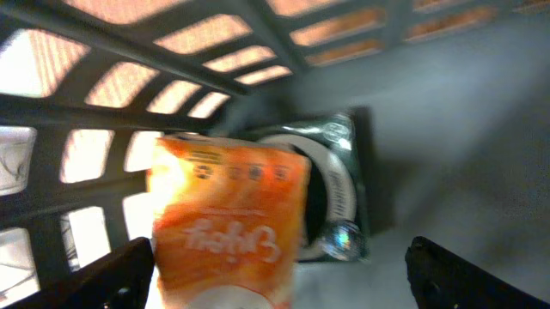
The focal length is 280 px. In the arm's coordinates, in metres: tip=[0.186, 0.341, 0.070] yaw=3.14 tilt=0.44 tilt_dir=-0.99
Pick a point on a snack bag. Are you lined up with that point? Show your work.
Snack bag: at (228, 184)
Spot straight below the gripper: (299, 212)
Error right in the image ≈ -0.014 m
Error up in the image ≈ 0.024 m
Image right, in the arm's axes = (cos(yaw), sin(yaw)) = (cos(3.14), sin(3.14)) = (-1.000, 0.002)
Image up, in the arm's axes = (-sin(yaw), cos(yaw)) = (-0.002, -1.000)
Move = error right * image right + error up * image up = -0.014 * (-1.000, 0.002) + 0.024 * (-0.002, -1.000) = (0.014, -0.024) m
Target = tip + move = (0.186, 0.341) + (0.014, -0.024) = (0.200, 0.317) m
Distance to move = sqrt(0.014^2 + (-0.024)^2) = 0.028 m
Lined up (within 0.02 m)? 0.028 >= 0.02, so no
